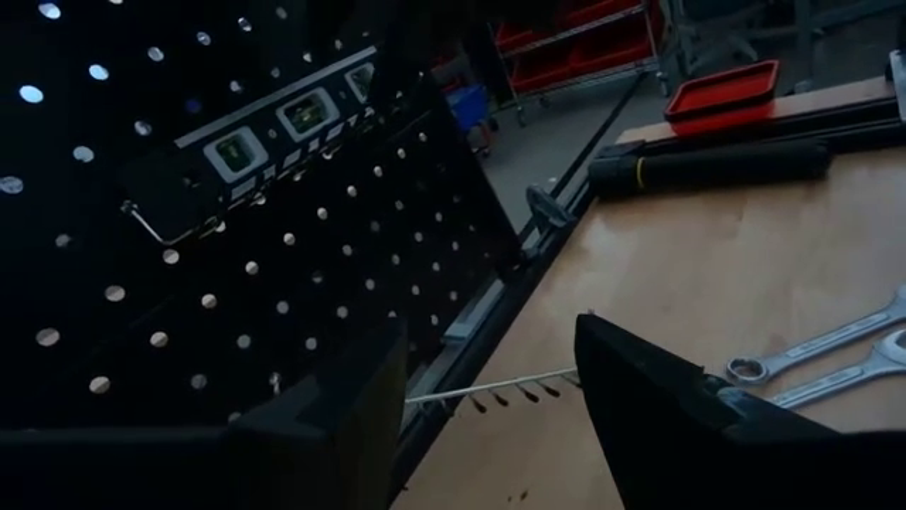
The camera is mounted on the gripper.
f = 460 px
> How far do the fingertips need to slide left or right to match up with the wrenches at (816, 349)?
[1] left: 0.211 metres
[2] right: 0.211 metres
2
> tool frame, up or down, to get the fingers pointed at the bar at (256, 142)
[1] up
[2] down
1
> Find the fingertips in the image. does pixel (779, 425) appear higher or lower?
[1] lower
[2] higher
1
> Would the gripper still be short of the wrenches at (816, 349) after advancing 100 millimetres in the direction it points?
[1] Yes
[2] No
1
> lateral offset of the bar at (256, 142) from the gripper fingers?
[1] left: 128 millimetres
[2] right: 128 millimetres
1
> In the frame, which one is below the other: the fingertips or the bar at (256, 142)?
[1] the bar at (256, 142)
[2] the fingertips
2
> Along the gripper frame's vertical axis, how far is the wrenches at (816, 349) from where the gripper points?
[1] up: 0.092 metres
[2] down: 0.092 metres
2
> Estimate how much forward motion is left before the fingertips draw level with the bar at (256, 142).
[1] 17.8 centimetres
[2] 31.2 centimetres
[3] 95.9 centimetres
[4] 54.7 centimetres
1
